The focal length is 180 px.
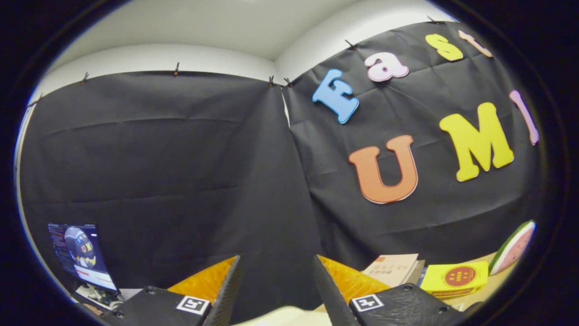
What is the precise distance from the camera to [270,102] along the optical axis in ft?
3.749

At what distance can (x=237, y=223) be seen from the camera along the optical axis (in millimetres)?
774

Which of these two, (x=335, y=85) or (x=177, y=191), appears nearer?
(x=177, y=191)

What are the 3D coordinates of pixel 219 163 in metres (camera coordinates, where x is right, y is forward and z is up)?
(-0.337, 0.821, 0.001)

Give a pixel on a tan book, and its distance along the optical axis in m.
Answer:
(392,269), 0.423 m

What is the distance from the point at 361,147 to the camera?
2.839 feet

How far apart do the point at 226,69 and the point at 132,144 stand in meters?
1.253

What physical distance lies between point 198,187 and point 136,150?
37.5cm

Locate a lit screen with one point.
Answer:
(80, 255)

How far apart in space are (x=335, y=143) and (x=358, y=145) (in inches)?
5.83

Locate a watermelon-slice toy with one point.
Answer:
(512, 247)

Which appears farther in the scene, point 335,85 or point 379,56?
point 335,85

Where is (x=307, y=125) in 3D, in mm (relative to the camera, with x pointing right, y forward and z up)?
(113, 1106, 274)

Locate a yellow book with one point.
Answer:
(454, 278)

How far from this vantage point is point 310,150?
1.044 metres

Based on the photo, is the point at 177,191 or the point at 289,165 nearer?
the point at 177,191

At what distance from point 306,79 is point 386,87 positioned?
1.988 ft

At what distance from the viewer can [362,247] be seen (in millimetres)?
762

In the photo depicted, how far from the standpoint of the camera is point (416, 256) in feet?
1.445

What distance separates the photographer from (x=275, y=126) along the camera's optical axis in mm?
1071

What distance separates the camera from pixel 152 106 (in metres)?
0.666
